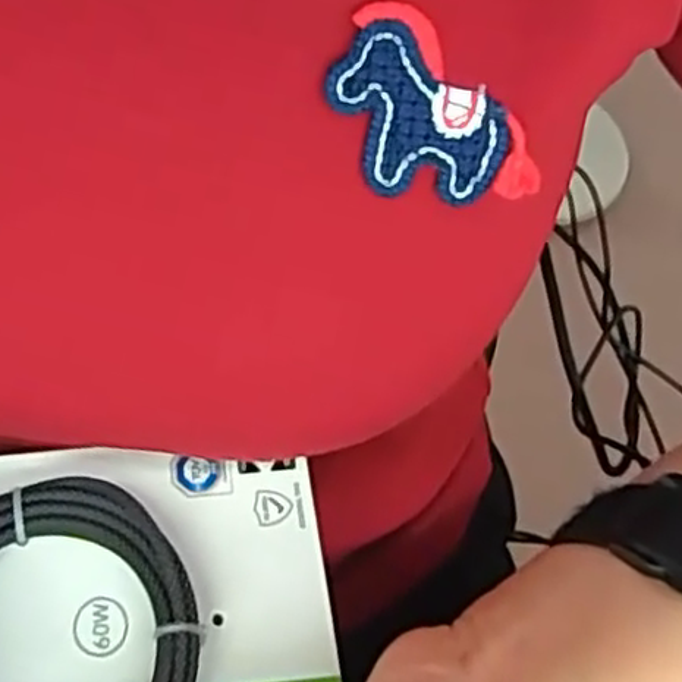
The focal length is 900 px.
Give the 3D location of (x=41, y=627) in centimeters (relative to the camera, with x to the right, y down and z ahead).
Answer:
(-8.2, 7.7, 24.8)

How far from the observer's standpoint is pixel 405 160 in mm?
191

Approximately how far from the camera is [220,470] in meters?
0.27

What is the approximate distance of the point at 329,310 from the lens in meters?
0.23

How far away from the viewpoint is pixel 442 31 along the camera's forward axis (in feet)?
0.59

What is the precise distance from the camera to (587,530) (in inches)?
9.46

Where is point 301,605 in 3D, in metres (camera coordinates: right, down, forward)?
(-0.013, 0.071, 0.262)

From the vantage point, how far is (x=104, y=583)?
0.842 feet

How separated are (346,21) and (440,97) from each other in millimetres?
25

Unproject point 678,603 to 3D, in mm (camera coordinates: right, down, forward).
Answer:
(69, 53, 214)

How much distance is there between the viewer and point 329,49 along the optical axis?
0.18m

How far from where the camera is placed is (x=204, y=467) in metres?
0.27

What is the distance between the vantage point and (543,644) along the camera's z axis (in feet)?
0.70

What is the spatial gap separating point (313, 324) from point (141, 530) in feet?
0.26
